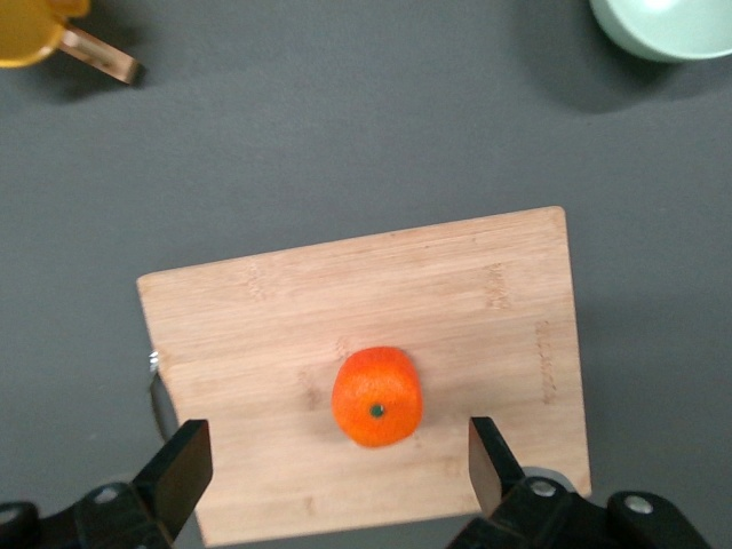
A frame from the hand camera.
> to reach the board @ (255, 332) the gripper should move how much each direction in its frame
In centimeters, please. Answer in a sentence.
That's 7.9 centimetres to the left, 0.5 centimetres up and 18.5 centimetres forward.
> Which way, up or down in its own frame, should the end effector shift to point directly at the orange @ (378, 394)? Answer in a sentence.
To aim directly at the orange @ (378, 394), the end effector must shift, in its own frame, down.
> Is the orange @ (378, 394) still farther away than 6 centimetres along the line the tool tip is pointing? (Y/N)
Y
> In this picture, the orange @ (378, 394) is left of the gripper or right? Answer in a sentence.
I'd say right.
